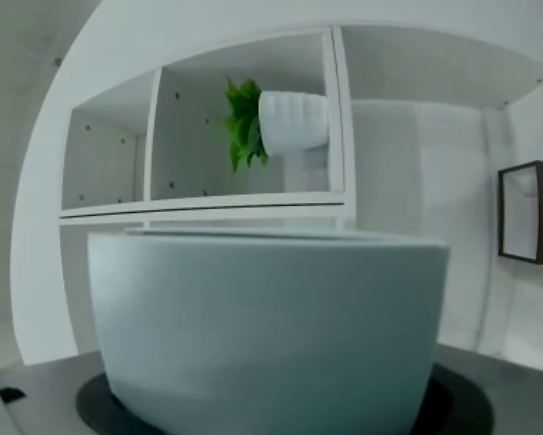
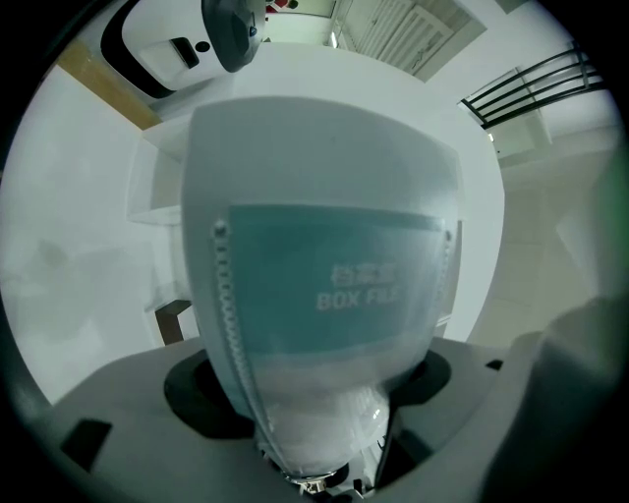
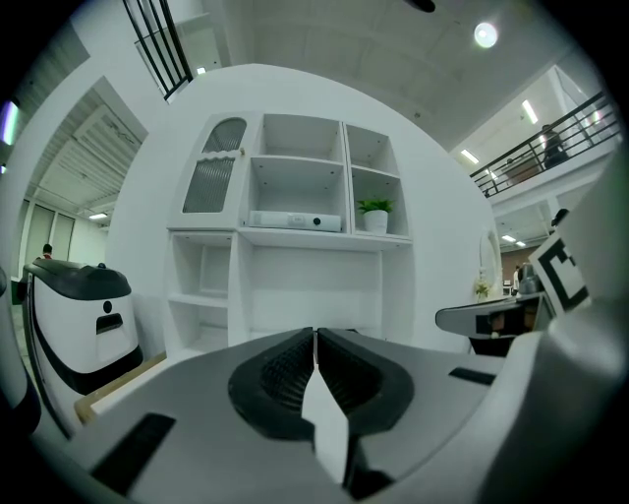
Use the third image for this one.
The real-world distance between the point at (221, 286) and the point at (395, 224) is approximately 90.9 cm.
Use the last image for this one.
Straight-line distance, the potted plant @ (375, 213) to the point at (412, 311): 45.0 cm.
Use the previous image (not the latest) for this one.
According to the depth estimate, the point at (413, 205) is 4.9 cm from the camera.
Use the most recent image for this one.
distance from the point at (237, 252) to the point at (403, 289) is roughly 71.3 cm
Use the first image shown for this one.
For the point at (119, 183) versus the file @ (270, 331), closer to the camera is the file @ (270, 331).
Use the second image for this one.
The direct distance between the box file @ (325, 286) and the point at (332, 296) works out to 0.5 cm.
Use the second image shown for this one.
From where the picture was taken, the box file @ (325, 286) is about 4.7 cm away.
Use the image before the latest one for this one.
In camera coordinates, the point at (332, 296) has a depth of 4.8 cm.
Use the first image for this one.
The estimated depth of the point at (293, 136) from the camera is 31.6 cm.
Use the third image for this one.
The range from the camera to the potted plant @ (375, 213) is 57.3 cm.
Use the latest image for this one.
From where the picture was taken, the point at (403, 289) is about 61.2 cm away.
